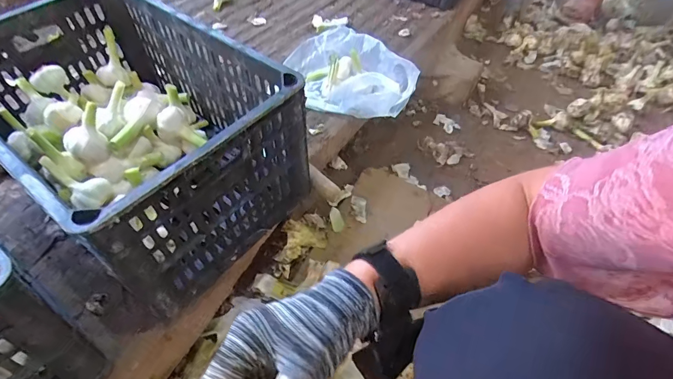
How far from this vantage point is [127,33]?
675 mm

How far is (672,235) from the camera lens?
8.98 inches

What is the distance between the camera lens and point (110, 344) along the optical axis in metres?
0.490

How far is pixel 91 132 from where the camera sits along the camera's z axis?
51.3 centimetres

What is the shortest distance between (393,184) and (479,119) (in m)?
0.313

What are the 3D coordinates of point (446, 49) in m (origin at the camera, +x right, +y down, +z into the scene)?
(0.284, -0.360, 0.993)

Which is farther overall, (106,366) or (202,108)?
(202,108)

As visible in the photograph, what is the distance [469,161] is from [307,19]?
0.571 meters

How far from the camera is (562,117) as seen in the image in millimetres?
940

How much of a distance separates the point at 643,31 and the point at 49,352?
165.9cm

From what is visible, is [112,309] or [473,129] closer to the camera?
[112,309]

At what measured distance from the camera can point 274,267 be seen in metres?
0.676

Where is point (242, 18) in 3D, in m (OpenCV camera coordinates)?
(-0.259, -0.470, 1.060)

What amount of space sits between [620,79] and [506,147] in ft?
1.395

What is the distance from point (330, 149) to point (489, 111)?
465 mm

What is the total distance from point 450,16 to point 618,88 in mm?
485

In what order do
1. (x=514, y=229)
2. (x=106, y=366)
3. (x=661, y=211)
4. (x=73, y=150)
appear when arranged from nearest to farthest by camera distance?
1. (x=661, y=211)
2. (x=514, y=229)
3. (x=106, y=366)
4. (x=73, y=150)

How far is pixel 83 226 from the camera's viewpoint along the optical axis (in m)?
0.334

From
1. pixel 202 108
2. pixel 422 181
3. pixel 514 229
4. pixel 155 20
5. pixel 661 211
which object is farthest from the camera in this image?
pixel 422 181

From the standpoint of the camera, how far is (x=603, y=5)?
1.247 meters

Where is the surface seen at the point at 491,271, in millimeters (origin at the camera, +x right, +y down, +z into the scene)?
(128, 68, 318)

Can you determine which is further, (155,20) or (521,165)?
(521,165)

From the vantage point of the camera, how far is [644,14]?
4.117 ft
